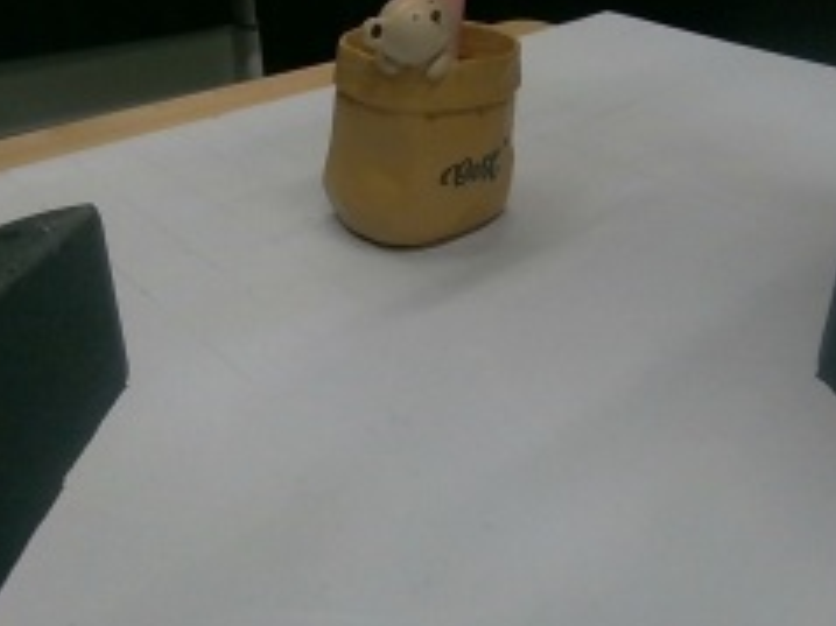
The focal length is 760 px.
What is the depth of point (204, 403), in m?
0.239
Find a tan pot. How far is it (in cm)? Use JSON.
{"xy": [421, 159], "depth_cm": 30.1}
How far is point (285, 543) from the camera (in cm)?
19.4
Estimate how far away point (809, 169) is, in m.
0.410
